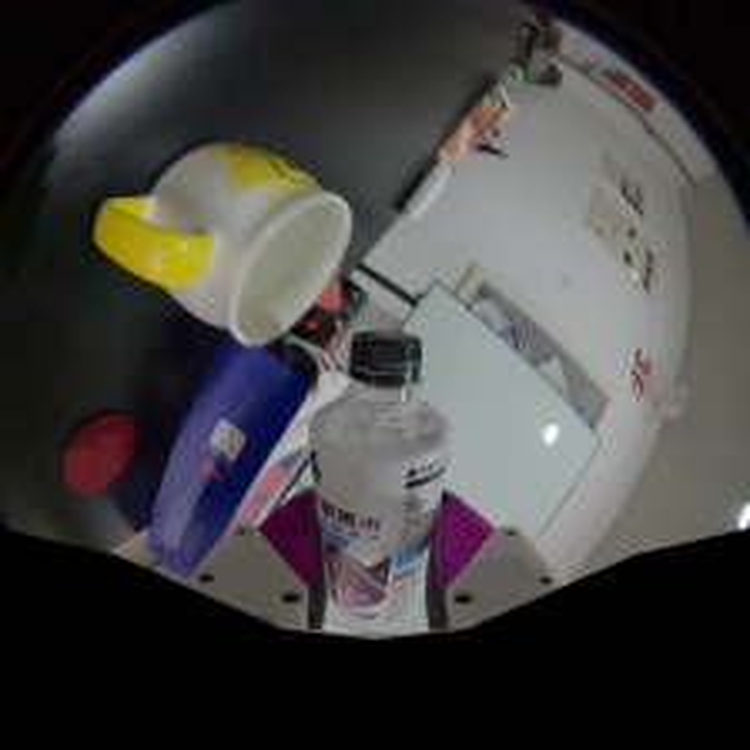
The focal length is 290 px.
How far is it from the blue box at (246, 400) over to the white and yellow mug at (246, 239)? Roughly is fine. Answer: 21 centimeters
